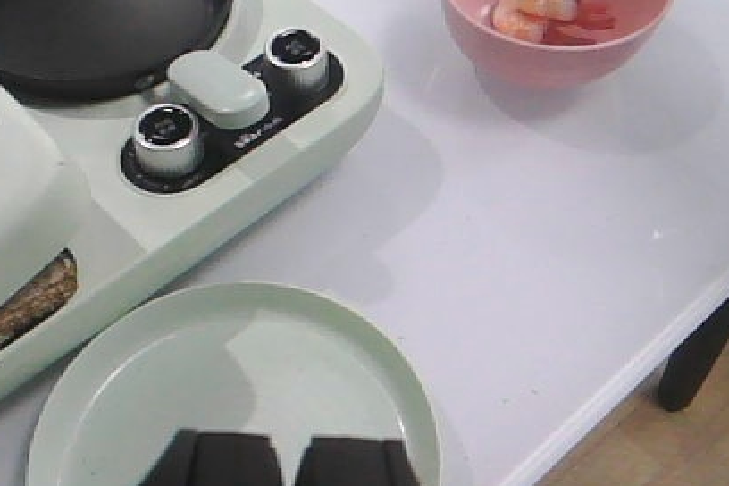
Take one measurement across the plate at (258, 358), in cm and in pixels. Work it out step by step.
True size ≈ 17.9 cm
Edges: (30, 443), (416, 376)
Size in pixels = √((416 - 30)² + (443 - 376)²) = 392 px
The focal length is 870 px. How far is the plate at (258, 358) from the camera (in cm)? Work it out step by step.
Depth = focal length × true size / size in pixels = 870 × 17.9 / 392 = 39.7 cm
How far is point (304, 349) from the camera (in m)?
0.435
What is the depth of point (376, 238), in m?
0.482
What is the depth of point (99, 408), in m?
0.420
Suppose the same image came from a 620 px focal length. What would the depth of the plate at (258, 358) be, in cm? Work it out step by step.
Depth = focal length × true size / size in pixels = 620 × 17.9 / 392 = 28.3 cm
